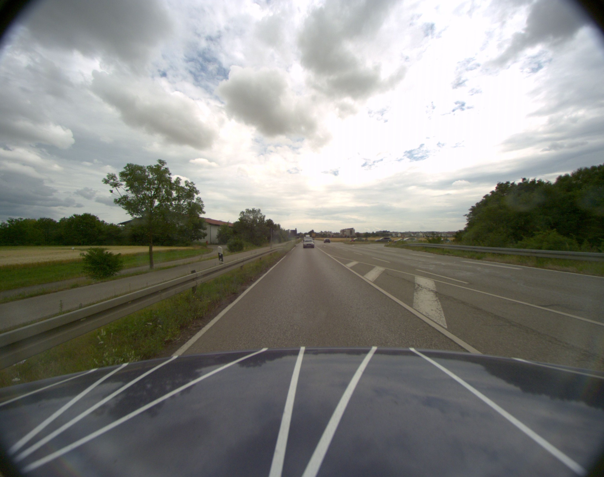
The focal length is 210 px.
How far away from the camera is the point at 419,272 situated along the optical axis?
9349mm

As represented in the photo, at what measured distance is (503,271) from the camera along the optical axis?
357 inches

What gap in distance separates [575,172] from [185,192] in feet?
130

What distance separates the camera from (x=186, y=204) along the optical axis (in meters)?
14.0

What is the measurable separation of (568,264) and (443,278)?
5329 mm

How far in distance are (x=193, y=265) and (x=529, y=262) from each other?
1933 centimetres

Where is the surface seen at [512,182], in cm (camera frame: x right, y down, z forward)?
(2953, -818, 2997)

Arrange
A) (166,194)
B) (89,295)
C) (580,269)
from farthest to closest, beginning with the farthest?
(166,194) > (580,269) > (89,295)

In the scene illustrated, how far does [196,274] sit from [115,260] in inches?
161

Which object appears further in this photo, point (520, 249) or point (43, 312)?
point (520, 249)

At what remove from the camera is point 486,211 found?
19.2 m

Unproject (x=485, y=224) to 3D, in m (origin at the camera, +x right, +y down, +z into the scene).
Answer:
(16.36, -1.47, 19.05)

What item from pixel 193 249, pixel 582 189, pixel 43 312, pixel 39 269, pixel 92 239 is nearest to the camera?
pixel 43 312

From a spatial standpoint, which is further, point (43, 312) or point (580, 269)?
point (580, 269)

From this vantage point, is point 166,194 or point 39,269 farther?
point 39,269

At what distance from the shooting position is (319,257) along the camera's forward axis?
17681 millimetres

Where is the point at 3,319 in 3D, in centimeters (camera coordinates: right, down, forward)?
(-713, 186, 504)

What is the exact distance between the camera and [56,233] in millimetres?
49212

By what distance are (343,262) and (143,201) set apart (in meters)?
12.2

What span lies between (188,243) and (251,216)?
48.1 feet

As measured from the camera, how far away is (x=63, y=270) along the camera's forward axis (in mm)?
16010

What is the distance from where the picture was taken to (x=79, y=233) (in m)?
47.3

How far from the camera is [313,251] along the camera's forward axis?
86.0ft
